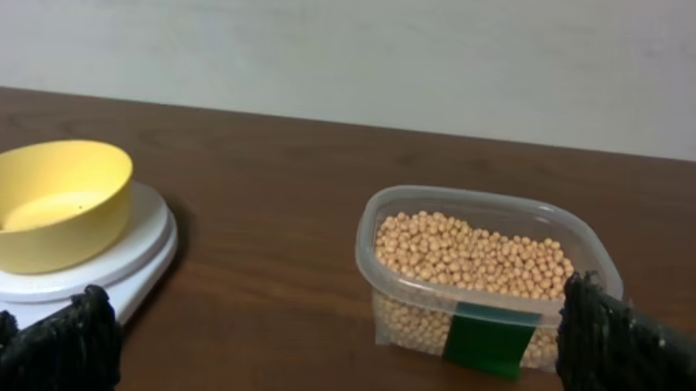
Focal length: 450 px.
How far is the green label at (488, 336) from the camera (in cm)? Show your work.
Physical span ~ 4.4 cm
Edges: (451, 327), (527, 346)
Span in the image = sqrt((527 - 451)**2 + (346 - 327)**2) = 78 px
Distance from the camera = focal length * physical span / span in the image = 450 * 4.4 / 78 = 25.4 cm
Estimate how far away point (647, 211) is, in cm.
45.4
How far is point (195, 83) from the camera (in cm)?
62.7
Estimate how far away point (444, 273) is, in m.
0.275
